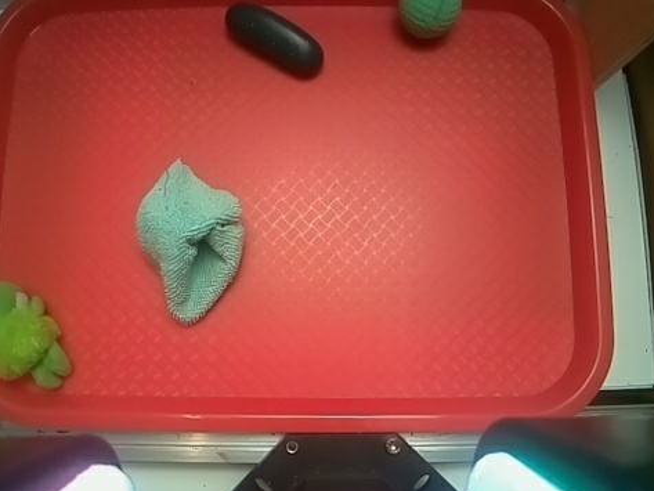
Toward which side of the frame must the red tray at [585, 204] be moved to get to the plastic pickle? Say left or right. left
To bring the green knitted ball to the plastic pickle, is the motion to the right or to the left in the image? left
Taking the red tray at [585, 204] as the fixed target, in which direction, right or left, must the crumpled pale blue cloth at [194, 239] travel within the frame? right
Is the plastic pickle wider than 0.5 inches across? yes
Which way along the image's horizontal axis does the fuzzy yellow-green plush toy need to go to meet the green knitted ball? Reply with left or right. right
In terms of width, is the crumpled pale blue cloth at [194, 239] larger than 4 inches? no
